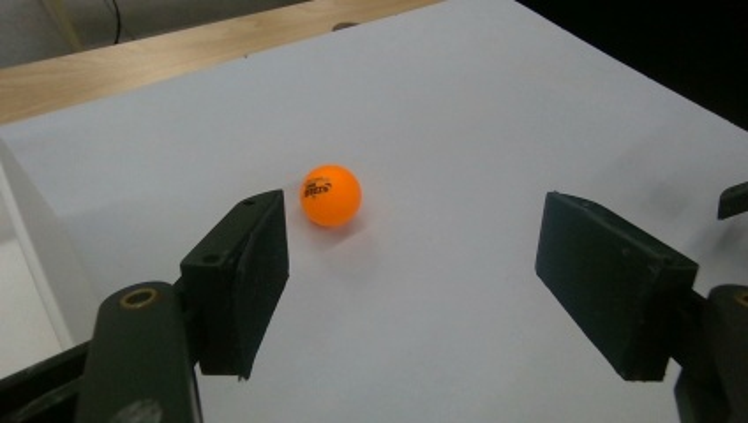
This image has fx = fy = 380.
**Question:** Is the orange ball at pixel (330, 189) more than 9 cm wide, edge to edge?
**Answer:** no

